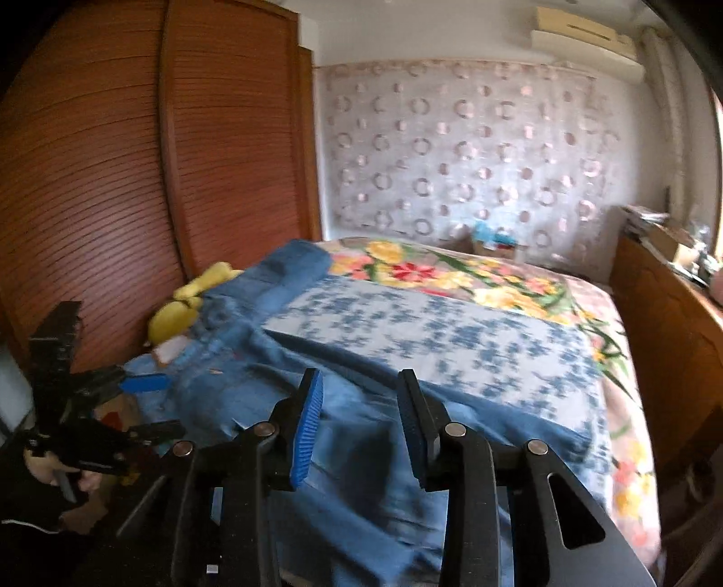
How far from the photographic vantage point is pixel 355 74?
1741mm

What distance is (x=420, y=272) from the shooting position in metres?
1.218

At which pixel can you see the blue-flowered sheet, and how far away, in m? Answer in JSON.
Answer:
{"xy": [452, 334], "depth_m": 0.400}

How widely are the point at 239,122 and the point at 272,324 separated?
1019 mm

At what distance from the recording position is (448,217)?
6.637 feet

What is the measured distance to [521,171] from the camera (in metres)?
1.583

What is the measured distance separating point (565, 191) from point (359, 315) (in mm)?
1937

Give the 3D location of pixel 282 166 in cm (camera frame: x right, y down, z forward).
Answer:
(-36.5, -72.2, 124.8)

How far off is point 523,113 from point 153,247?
2.223 m

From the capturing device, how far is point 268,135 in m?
1.099

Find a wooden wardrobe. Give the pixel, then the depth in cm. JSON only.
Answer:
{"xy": [135, 171], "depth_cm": 62.1}

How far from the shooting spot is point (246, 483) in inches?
2.05

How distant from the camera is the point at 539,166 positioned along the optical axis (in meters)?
1.494

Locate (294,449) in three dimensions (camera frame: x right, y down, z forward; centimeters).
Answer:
(-1.6, 3.5, 6.7)

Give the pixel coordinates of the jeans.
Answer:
(252, 393)

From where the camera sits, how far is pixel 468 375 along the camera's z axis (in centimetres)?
32.4

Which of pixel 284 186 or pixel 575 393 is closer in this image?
pixel 575 393

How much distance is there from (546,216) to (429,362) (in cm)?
192.9

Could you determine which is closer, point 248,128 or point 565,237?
point 248,128
